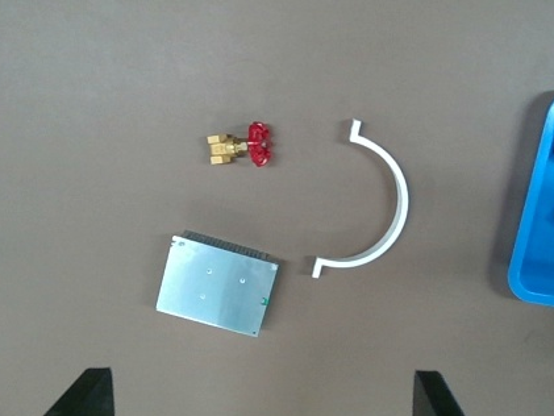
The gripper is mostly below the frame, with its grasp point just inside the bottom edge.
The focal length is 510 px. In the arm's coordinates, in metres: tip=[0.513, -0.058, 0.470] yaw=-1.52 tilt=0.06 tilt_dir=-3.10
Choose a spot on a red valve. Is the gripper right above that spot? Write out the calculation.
Red valve: at (259, 144)
Spot straight below the gripper: (287, 199)
Gap right in the picture ≈ -0.028 m
Gap up in the picture ≈ 0.071 m
Picture right, in the arm's axes = (cos(yaw), sin(yaw)) = (cos(-1.52), sin(-1.52)) = (0.051, -0.999)
Picture up, in the arm's axes = (-sin(yaw), cos(yaw)) = (0.999, 0.051)
Move = gap right · picture right + gap up · picture up = -0.028 · (0.051, -0.999) + 0.071 · (0.999, 0.051) = (0.070, 0.032) m
New position = tip + move = (0.513, -0.058) + (0.070, 0.032) = (0.583, -0.026) m
Length of the move = √(0.070² + 0.032²) = 0.077 m
Lined up (within 0.02 m)? 0.077 ≥ 0.02, so no
